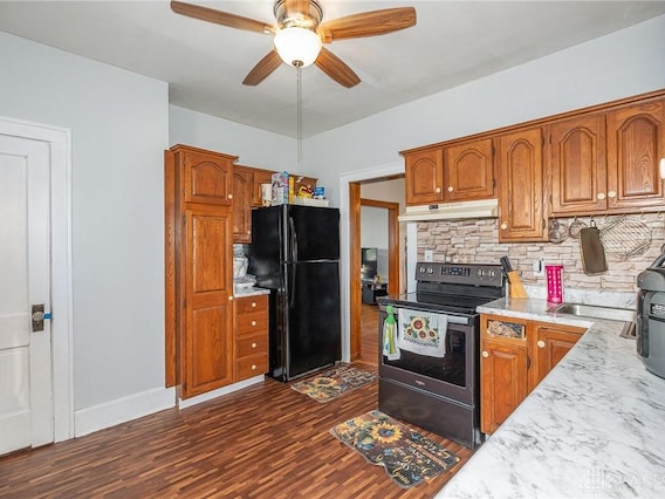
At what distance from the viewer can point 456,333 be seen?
2.32 m

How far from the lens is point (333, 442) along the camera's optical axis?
7.81ft

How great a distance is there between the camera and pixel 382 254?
299 inches

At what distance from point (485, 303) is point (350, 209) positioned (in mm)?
2050

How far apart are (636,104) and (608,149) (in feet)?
0.87

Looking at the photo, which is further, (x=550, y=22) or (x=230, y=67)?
(x=230, y=67)

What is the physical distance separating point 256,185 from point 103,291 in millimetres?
1741

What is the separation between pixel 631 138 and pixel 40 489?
156 inches

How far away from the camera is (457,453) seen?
221cm

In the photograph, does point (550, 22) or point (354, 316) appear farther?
point (354, 316)

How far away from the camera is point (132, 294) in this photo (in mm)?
2800

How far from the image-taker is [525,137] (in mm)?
2403

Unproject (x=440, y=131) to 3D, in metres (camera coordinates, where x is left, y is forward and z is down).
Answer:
(-1.01, 3.20, -1.09)

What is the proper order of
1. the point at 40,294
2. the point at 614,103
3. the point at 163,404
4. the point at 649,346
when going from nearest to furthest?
the point at 649,346
the point at 614,103
the point at 40,294
the point at 163,404

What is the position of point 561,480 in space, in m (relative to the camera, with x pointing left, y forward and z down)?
(-0.40, 0.60, 0.40)

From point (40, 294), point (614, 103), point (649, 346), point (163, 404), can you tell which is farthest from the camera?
point (163, 404)

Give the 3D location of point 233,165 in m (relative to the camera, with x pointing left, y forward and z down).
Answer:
(0.95, 3.32, -0.81)

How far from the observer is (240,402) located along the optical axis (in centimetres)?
304

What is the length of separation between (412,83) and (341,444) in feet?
9.61

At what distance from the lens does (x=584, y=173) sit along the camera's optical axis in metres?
2.20

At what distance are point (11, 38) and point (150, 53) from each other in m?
0.84

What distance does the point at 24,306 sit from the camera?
2378 millimetres
